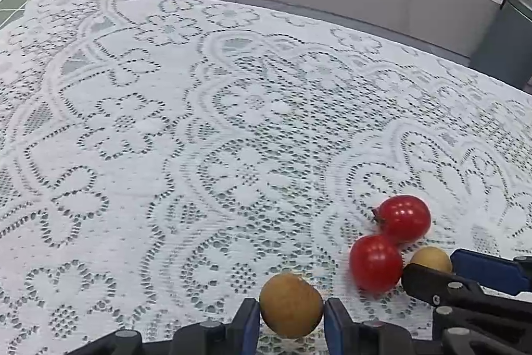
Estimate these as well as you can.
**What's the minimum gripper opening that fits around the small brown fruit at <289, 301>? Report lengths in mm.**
27 mm

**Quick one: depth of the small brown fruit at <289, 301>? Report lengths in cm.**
15.1 cm

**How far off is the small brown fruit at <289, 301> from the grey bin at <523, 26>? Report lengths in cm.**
149.4 cm

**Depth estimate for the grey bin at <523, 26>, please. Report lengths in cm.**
113.7 cm

